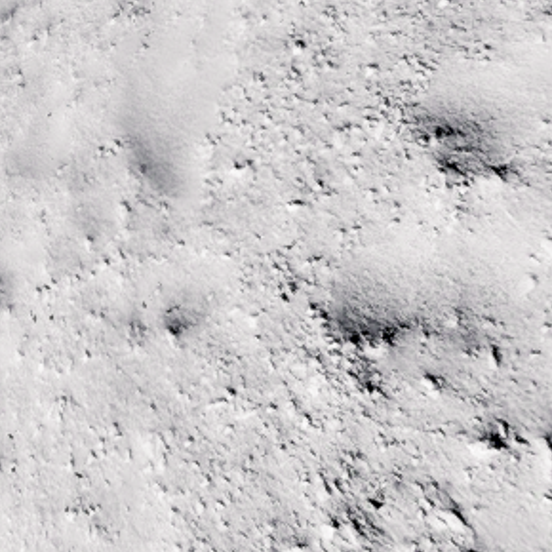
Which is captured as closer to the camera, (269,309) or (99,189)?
(269,309)

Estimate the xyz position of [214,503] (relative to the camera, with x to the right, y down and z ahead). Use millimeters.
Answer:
(-375, 1360, 3530)

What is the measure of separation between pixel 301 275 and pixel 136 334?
1388mm

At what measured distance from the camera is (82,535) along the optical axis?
160 inches

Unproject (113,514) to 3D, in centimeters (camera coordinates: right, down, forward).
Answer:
(-110, 162, 395)

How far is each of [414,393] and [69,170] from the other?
367cm

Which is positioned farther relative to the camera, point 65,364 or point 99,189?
point 99,189

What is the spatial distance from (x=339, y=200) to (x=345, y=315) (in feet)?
2.27

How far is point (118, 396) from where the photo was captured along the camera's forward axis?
4206mm

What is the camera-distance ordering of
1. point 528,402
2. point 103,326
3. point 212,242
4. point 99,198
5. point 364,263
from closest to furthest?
1. point 528,402
2. point 364,263
3. point 212,242
4. point 103,326
5. point 99,198

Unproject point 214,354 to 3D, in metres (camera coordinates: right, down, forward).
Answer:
(-0.40, 0.51, 3.83)

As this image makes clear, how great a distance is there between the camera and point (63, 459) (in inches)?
172

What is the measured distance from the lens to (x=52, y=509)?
170 inches

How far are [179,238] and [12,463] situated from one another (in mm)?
2334

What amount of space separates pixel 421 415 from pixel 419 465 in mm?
237

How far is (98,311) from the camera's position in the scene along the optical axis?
4576 millimetres

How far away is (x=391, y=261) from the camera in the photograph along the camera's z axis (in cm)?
333

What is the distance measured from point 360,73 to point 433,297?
4.94 ft

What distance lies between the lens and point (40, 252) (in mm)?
5212

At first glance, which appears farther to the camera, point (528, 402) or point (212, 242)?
point (212, 242)

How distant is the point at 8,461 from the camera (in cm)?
475

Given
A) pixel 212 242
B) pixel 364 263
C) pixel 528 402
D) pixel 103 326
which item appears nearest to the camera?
pixel 528 402

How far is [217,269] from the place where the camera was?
13.1 ft
